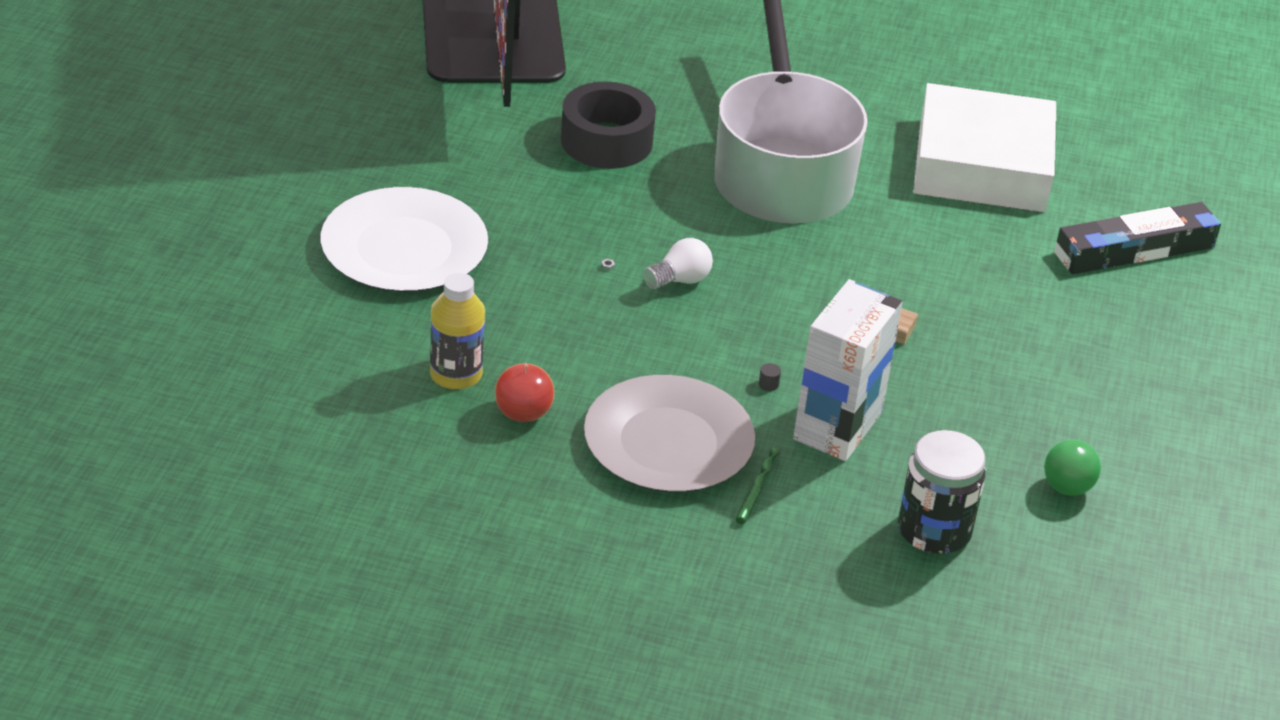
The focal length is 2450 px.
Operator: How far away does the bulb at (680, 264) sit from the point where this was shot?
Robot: 8.8 feet
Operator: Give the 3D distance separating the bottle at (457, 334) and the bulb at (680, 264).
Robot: 1.0 feet
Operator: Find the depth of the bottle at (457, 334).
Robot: 8.2 feet
